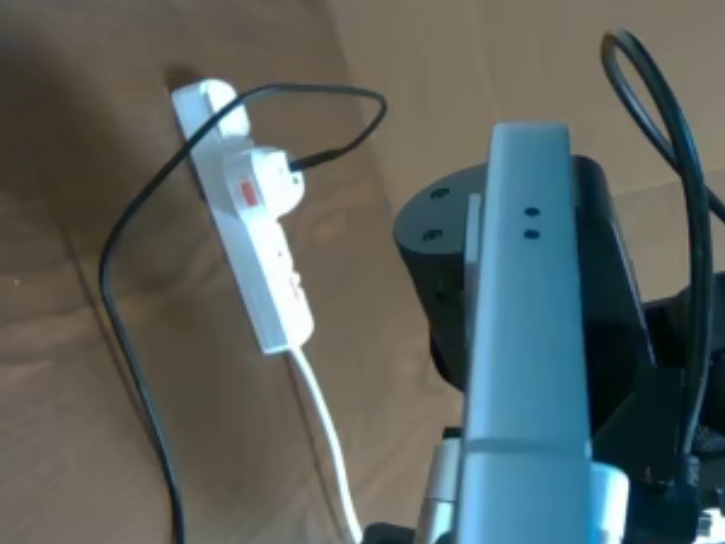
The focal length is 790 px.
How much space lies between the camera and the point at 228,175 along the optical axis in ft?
1.94

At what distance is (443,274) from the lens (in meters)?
0.24

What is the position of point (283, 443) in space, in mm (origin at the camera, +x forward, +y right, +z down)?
(616, -57, 131)

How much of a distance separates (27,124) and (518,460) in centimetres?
43.6

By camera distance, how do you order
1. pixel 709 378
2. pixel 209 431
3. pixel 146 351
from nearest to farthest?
pixel 709 378 < pixel 146 351 < pixel 209 431

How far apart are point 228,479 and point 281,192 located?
20.8 centimetres

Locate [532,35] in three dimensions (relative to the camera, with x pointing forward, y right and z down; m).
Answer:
(0.910, 0.200, -0.277)

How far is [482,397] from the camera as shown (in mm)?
82

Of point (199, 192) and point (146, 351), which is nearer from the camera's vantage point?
point (146, 351)

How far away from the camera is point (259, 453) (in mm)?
580

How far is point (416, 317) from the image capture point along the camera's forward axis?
40.49 inches

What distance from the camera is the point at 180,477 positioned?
49.2cm

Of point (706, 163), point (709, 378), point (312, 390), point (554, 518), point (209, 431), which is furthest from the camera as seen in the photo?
point (706, 163)

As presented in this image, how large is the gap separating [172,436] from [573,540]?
45.2cm

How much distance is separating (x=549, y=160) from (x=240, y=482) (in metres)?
0.47

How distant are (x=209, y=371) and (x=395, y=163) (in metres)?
0.52

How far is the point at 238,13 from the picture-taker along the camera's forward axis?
748mm

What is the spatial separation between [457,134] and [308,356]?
400 mm

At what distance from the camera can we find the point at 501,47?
0.93 metres

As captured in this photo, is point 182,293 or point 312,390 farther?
point 312,390

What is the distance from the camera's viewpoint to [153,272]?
524mm

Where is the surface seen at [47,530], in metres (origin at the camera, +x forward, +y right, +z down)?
(0.391, -0.144, 0.121)

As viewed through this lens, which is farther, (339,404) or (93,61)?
(339,404)
